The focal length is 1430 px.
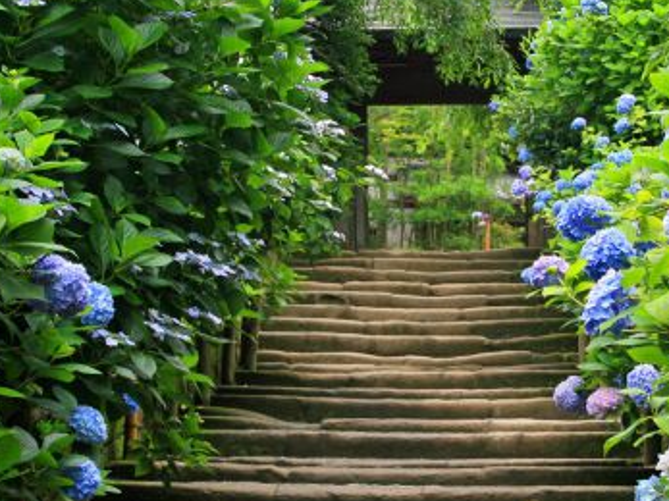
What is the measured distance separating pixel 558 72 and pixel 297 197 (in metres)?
3.90

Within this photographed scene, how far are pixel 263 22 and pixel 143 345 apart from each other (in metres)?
1.13

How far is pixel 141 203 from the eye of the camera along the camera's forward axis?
4.36m

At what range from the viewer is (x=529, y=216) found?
13332 millimetres

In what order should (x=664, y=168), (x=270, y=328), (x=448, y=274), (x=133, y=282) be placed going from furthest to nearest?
(x=448, y=274) > (x=270, y=328) > (x=133, y=282) > (x=664, y=168)

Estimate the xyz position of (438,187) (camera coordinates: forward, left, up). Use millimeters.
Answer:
(19926, -1454, 876)

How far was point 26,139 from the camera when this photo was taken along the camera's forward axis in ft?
11.0

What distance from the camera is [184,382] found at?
6079 mm

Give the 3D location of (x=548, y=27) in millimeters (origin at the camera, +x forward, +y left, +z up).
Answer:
(9709, -1461, 1522)

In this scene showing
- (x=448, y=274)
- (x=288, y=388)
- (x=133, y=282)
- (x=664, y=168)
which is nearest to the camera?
(x=664, y=168)

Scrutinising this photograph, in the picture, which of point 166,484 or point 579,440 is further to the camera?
point 579,440

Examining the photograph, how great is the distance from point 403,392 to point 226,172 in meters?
3.55

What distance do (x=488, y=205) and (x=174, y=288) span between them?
1579 cm

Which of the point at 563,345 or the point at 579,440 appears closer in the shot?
the point at 579,440

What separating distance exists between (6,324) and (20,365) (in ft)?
0.46

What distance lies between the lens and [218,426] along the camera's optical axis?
6949 millimetres

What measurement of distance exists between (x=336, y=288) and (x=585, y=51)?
2.84 metres

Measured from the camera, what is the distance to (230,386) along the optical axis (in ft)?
25.9

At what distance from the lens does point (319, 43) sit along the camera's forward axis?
1171 cm

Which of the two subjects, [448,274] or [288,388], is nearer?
[288,388]

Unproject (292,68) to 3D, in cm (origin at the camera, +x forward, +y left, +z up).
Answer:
(477, 14, 61)

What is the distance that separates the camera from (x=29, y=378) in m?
3.57

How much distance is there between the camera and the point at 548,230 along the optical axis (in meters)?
11.2
